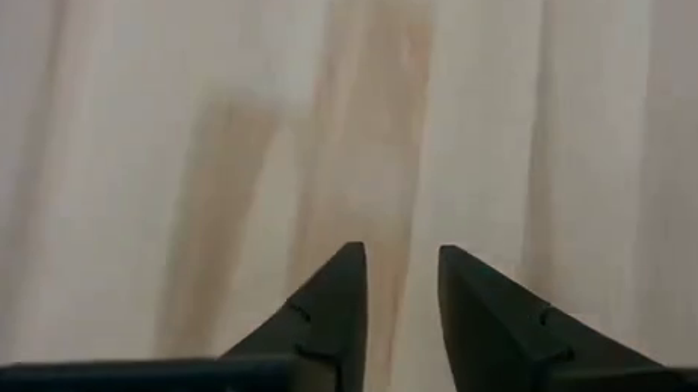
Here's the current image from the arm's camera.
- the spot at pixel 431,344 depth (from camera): 18.3 centimetres
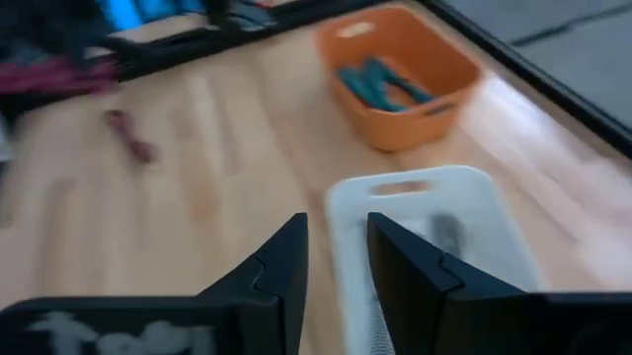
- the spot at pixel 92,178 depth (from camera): 42.1 centimetres
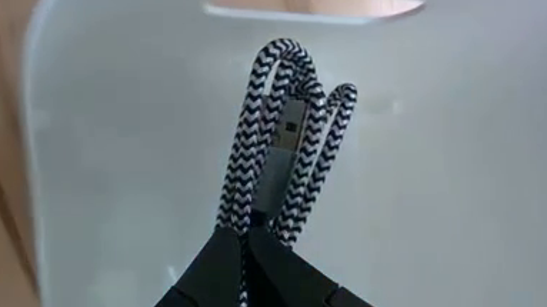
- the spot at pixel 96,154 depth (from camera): 13.9 centimetres
